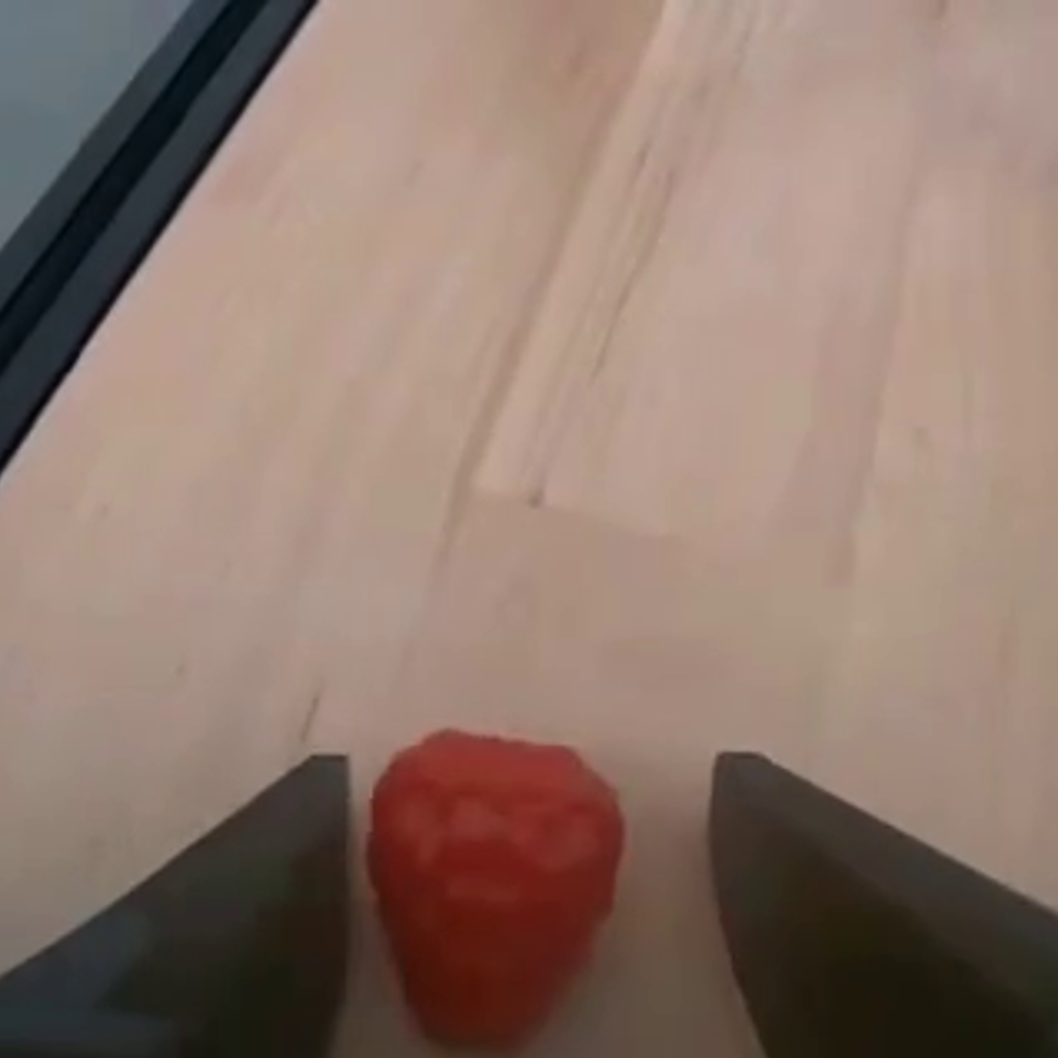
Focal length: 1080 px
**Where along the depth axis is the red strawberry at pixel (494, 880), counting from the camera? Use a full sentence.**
Measured from the camera, the red strawberry at pixel (494, 880) is 8.2 cm away.

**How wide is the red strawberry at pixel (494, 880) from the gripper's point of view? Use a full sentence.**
The real width of the red strawberry at pixel (494, 880) is roughly 1.9 cm.

